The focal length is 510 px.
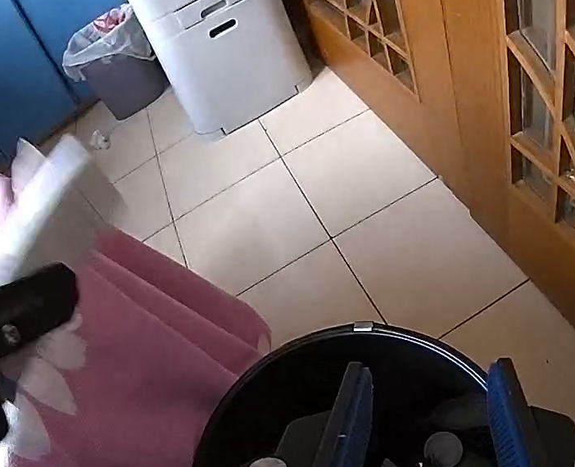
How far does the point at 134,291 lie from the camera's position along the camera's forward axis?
35.9 cm

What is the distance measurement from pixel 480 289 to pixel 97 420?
27.22 inches

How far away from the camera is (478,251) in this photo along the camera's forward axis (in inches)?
32.58

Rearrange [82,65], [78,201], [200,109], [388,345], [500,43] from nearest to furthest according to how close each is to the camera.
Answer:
[78,201], [388,345], [500,43], [200,109], [82,65]

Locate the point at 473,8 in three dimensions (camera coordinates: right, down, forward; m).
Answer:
(0.197, -0.260, 0.503)

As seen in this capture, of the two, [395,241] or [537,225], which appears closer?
[537,225]

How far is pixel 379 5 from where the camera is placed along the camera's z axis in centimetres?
76.6

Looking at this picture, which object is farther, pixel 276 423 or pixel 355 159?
pixel 355 159

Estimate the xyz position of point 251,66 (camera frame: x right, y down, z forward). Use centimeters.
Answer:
(-10.6, -41.0, 120.9)

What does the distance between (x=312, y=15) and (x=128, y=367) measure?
110.5 centimetres

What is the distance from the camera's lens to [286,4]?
4.127 feet

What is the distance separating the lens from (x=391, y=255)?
0.898 meters

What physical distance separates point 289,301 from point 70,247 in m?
0.786

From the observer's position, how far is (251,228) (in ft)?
3.520

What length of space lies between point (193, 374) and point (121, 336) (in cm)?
7.1

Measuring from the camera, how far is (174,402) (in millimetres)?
317

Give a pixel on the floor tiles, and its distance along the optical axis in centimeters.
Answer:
[299, 198], 107.0 centimeters

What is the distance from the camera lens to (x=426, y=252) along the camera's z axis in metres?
0.871
